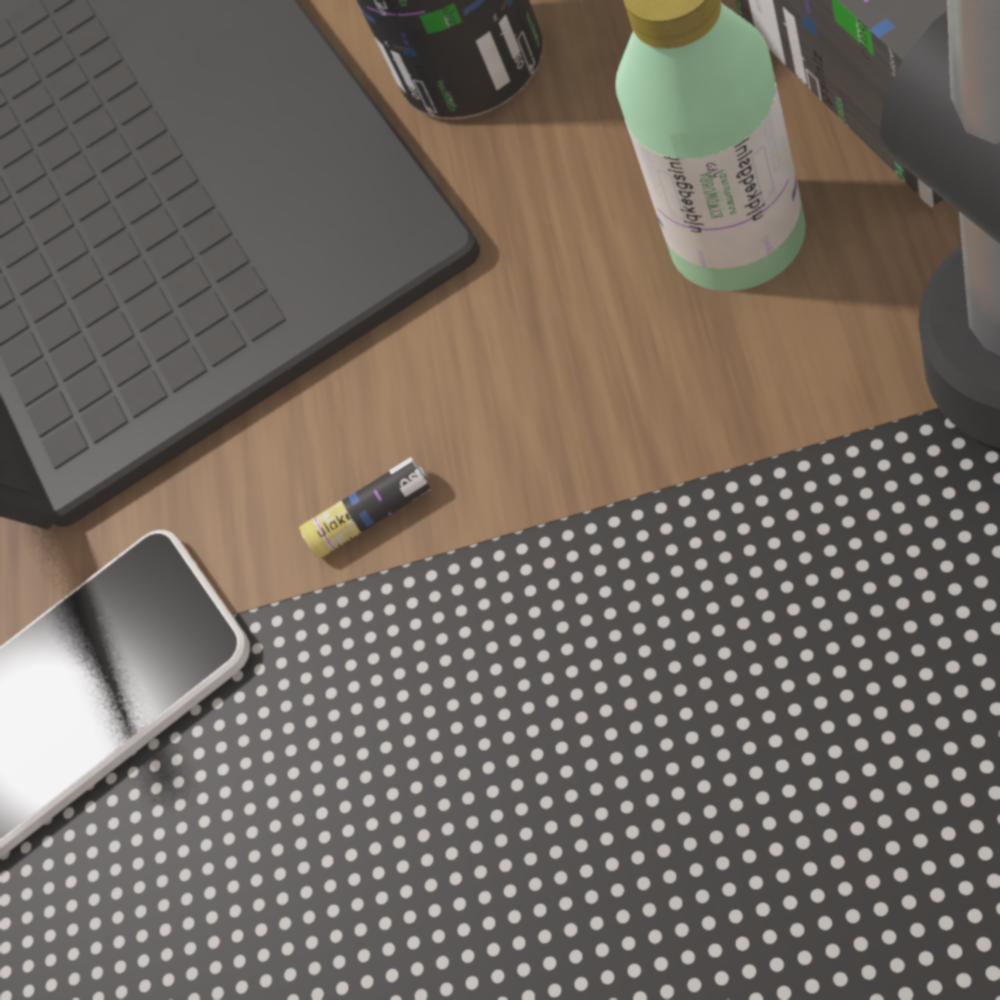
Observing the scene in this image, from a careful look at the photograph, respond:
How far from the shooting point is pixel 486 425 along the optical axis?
0.64 meters

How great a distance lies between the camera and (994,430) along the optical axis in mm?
565

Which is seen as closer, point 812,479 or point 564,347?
point 812,479

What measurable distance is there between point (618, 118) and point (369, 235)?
115mm

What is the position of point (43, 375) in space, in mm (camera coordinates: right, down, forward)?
(-191, -52, 704)

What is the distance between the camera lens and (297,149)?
2.379 feet

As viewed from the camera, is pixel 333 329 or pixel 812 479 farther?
pixel 333 329

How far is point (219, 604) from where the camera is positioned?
0.63 metres

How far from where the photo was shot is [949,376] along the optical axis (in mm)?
560

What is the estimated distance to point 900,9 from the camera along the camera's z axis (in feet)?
1.91

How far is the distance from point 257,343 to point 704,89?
8.69 inches

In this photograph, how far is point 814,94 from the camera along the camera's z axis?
0.67 metres

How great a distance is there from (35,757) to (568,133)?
32.9 centimetres

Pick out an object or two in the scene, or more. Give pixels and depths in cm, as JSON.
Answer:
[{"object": "battery", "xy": [365, 508], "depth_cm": 62.6}]

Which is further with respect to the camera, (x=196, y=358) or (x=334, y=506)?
(x=196, y=358)

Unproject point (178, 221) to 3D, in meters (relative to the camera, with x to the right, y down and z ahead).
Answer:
(-0.139, -0.120, 0.725)

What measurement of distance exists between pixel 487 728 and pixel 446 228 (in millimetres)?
213

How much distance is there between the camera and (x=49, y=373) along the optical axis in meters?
0.70
